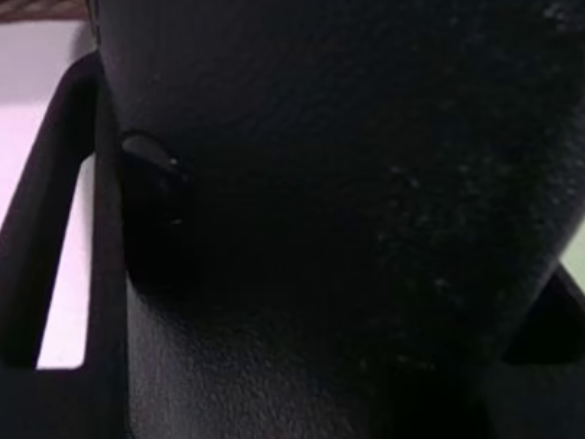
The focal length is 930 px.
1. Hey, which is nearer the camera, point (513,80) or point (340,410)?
point (513,80)
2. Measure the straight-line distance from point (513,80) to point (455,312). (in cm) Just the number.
2.2
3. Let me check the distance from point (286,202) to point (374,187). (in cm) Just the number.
1.2
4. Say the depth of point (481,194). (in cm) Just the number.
6.9
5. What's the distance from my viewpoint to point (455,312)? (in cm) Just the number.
7.7
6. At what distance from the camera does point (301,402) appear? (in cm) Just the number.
9.5
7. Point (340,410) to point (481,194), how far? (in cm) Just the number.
3.1
